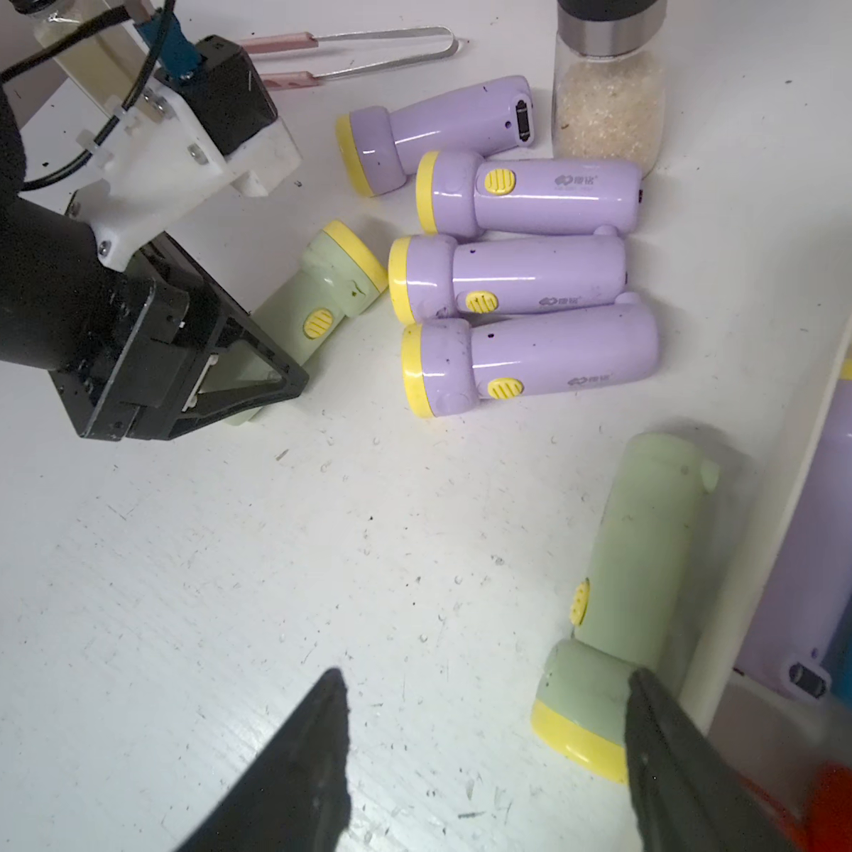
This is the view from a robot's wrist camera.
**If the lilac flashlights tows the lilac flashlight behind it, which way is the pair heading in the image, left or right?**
left

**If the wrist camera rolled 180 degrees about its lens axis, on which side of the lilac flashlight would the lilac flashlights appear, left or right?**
right

